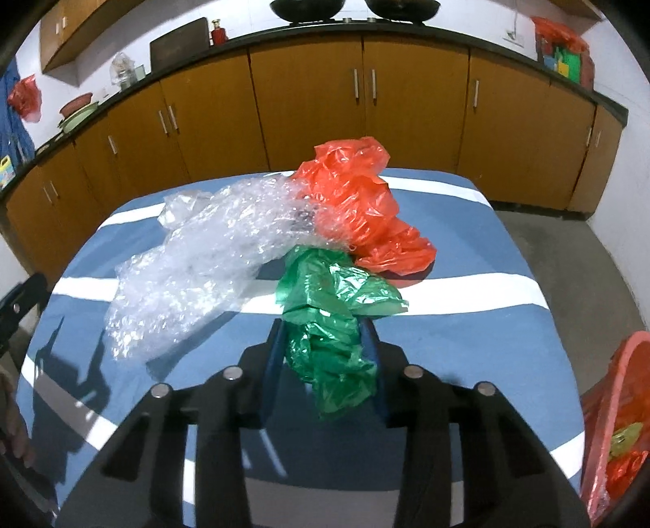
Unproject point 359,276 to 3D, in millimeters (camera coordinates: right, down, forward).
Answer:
(20, 7, 142)

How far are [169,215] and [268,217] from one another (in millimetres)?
100

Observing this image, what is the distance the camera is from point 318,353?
0.104 m

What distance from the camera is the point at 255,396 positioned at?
6.8 centimetres

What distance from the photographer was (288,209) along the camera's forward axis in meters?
0.142

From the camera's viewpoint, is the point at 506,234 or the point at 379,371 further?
the point at 506,234

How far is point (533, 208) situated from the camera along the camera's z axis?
3.111ft

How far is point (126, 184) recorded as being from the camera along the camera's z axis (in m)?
0.951

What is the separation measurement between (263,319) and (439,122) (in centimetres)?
91.4

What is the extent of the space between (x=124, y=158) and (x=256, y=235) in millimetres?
1264

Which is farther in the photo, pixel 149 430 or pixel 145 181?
pixel 145 181

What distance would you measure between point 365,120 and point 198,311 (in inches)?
33.41

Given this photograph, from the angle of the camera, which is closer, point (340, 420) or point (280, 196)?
point (340, 420)

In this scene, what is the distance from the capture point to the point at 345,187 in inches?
5.96

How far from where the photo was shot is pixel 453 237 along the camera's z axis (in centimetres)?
18.4

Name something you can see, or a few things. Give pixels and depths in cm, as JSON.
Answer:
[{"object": "tabletop", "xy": [467, 333], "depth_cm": 13.0}, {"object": "green plastic bag", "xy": [329, 325], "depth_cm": 11.0}]

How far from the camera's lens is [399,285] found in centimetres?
16.1

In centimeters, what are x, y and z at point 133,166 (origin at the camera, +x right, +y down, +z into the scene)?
(-92.4, -47.8, 87.8)
